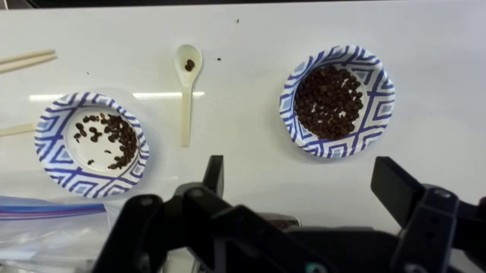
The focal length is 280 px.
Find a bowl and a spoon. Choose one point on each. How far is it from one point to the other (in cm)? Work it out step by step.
Bowl: pixel (348, 57), depth ≈ 35.7 cm
Spoon: pixel (188, 52), depth ≈ 37.2 cm
Offset in the image plane ≈ 20.9 cm
Depth offset = 37.2 - 35.7 = 1.5 cm
Total distance = sqrt(offset in the image plane^2 + depth offset^2) = sqrt(20.9^2 + 1.5^2) = 21.0 cm
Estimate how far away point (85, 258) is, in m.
0.431
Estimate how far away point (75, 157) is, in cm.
40.9
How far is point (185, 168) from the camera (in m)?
0.424
